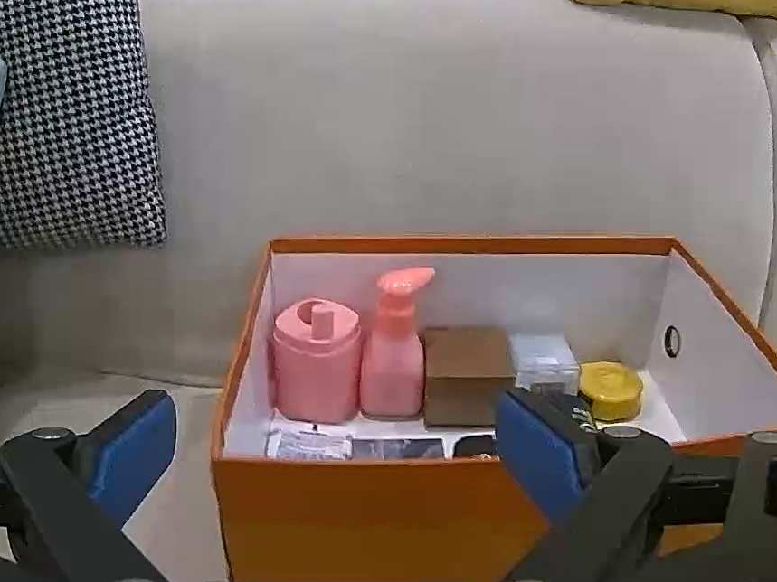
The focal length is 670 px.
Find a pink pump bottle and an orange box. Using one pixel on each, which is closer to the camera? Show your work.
Pink pump bottle: pixel (393, 352), depth ≈ 41.5 cm
Orange box: pixel (387, 510), depth ≈ 25.4 cm
Depths: 25.4 < 41.5
Closer: orange box
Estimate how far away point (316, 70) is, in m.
0.476
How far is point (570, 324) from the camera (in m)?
0.444
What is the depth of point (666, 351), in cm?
42.6
